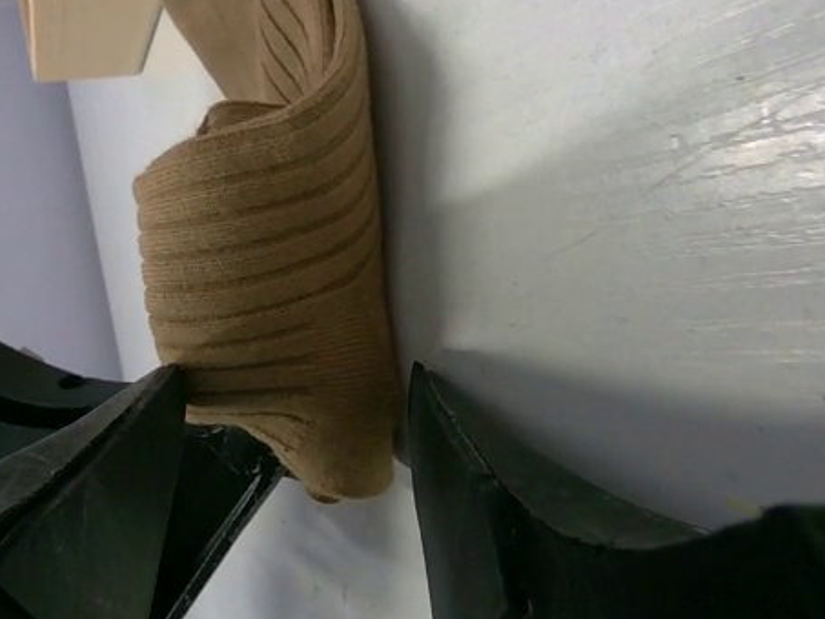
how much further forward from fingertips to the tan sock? roughly 1.8 cm
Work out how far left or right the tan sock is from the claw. 0.6 cm left
